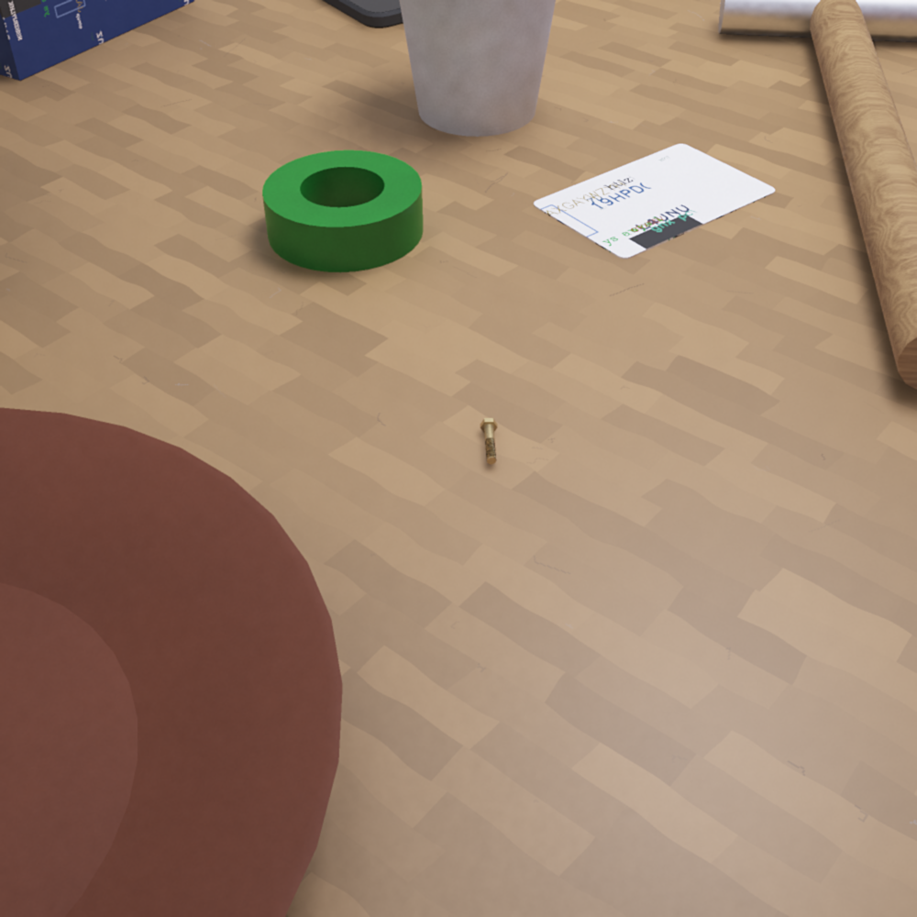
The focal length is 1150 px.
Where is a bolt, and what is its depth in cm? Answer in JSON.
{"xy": [490, 440], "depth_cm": 34.8}
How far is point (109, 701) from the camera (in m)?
0.276
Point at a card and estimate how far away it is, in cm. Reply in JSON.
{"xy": [653, 200], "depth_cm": 46.4}
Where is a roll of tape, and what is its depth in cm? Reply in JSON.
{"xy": [343, 228], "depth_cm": 41.4}
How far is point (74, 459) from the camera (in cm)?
32.0
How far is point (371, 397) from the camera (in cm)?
37.0
